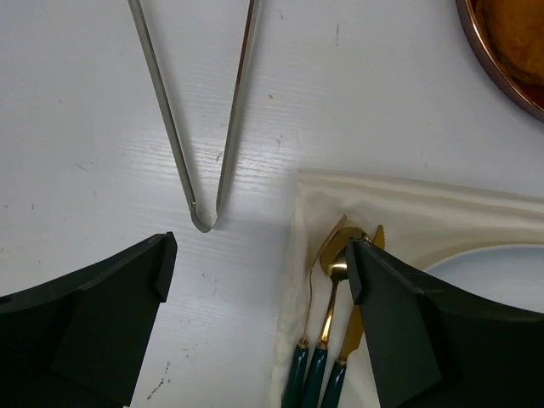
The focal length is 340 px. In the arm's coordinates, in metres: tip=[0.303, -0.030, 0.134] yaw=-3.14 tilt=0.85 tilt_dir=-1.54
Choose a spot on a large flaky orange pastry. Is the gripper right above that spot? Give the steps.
Large flaky orange pastry: at (512, 23)
Going straight down, the gripper lands at: (269, 223)
Gap right in the image ≈ 0.160 m
Gap up in the image ≈ 0.137 m
Image right, in the arm's axes = (cos(yaw), sin(yaw)) = (cos(-3.14), sin(-3.14)) = (-1.000, -0.002)
Image up, in the arm's axes = (-sin(yaw), cos(yaw)) = (0.002, -1.000)
Move = gap right × image right + gap up × image up = 0.160 × (-1.000, -0.002) + 0.137 × (0.002, -1.000) = (-0.160, -0.137) m
New position = tip + move = (0.303, -0.030) + (-0.160, -0.137) = (0.143, -0.167) m
Distance to move = √((-0.160)² + (-0.137)²) = 0.211 m
Lined up (within 0.02 m)? 0.211 ≥ 0.02, so no
